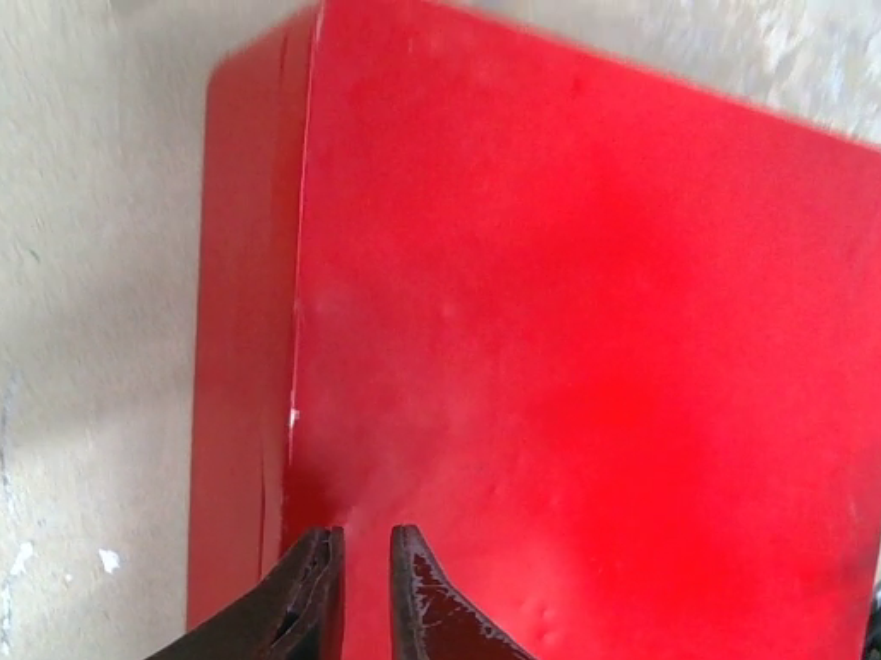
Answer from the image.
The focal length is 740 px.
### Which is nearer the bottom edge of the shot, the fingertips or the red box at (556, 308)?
The fingertips are nearer the bottom of the shot than the red box at (556, 308).

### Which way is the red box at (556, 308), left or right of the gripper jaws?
With the gripper as reference, the red box sits to the right.

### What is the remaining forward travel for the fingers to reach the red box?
The approach-axis offset between the TCP and the red box is 5.8 cm.

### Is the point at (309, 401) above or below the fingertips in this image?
The point at (309, 401) appears above the fingertips in the image.

